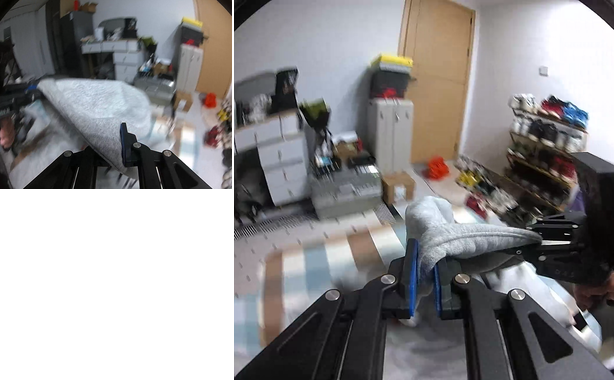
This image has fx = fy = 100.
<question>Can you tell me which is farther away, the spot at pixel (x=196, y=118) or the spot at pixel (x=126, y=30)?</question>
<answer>The spot at pixel (x=126, y=30).</answer>
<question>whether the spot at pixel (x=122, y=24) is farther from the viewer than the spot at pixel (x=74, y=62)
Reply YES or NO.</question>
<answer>NO.</answer>
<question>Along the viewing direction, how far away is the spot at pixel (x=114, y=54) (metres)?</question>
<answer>1.26 meters.</answer>
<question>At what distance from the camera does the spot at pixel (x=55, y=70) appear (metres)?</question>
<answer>2.16 meters.</answer>
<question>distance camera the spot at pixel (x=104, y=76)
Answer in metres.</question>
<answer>1.62 meters.</answer>
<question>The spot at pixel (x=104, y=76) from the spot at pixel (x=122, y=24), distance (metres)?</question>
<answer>0.92 meters.</answer>
